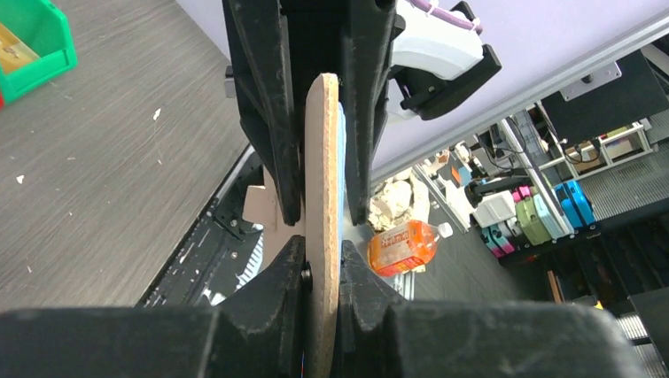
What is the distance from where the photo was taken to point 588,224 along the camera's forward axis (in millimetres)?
4282

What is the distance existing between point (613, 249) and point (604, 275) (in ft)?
1.133

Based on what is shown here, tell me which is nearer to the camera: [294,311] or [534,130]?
[294,311]

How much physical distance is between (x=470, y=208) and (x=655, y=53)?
5.207 metres

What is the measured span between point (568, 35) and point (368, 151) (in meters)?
0.765

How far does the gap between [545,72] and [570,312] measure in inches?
34.15

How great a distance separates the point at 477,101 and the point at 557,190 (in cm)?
412.4

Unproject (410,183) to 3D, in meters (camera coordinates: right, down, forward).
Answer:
(0.208, -0.014, 1.060)

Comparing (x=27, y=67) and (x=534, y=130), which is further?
(x=534, y=130)

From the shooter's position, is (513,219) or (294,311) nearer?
(294,311)

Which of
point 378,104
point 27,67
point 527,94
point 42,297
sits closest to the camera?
point 378,104

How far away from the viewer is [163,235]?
1.748 feet

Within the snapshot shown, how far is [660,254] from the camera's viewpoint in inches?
169.08

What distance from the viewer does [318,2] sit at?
0.159 meters

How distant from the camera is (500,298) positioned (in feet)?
14.364

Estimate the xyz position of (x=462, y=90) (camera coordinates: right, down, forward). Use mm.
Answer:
(160, -123, 483)

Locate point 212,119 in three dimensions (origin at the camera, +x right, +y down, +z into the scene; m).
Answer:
(-0.231, -0.132, 0.716)

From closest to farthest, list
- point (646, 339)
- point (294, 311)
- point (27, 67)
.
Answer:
point (294, 311), point (27, 67), point (646, 339)

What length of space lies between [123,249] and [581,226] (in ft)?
16.155

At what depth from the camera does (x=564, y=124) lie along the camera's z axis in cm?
90.9

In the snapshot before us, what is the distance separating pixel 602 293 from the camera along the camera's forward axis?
4565 mm

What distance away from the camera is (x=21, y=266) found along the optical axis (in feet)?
1.269

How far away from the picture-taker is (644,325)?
3127 mm
